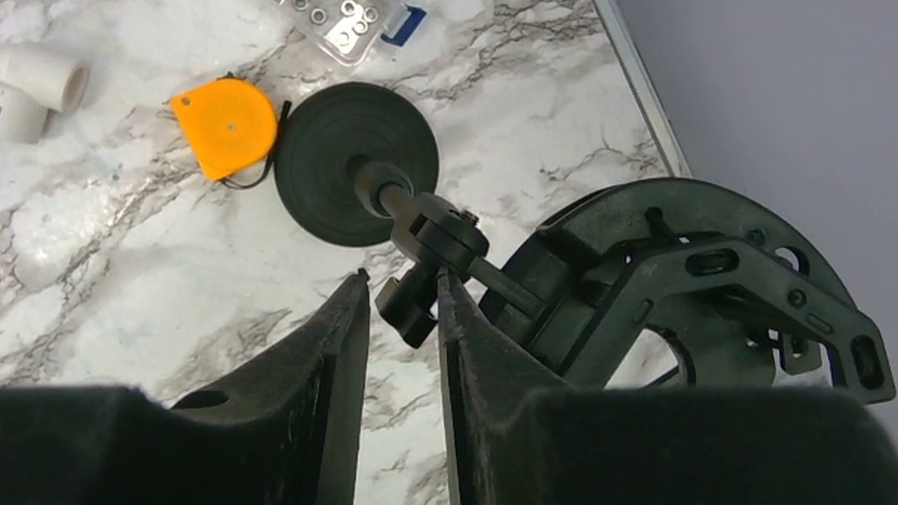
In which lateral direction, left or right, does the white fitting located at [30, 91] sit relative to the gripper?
Left
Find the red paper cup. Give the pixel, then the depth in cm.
Not in this picture
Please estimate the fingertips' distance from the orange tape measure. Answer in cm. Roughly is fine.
25 cm
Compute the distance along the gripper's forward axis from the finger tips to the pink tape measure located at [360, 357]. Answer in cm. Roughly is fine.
Not in this picture
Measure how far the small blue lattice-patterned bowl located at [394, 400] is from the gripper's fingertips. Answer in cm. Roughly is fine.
No small blue lattice-patterned bowl visible
